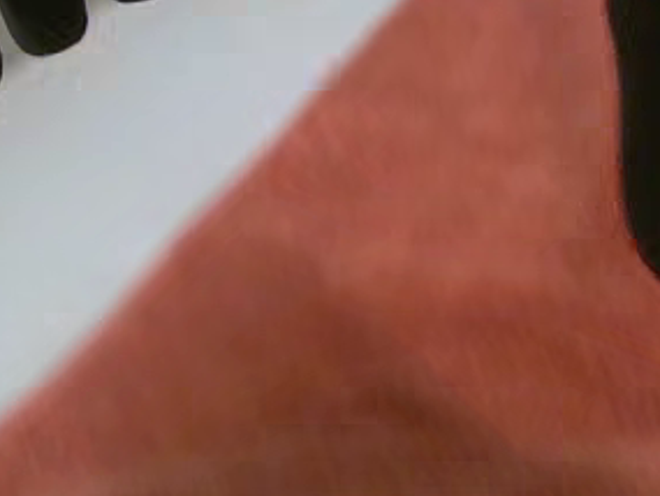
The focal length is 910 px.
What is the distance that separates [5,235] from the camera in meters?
0.473

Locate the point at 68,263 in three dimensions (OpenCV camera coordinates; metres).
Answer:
(-0.123, 0.007, 0.421)

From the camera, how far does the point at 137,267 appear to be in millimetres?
392

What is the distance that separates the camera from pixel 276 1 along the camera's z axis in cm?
55.0

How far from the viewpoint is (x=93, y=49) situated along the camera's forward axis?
626 millimetres

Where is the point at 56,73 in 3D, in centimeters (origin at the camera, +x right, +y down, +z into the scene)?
(-19.4, -12.4, 63.0)

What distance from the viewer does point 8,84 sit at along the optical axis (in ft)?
2.149

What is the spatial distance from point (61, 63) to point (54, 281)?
0.900 ft

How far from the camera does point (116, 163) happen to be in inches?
18.83

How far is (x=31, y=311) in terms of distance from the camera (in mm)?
404

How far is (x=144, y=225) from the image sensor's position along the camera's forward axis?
0.416 metres
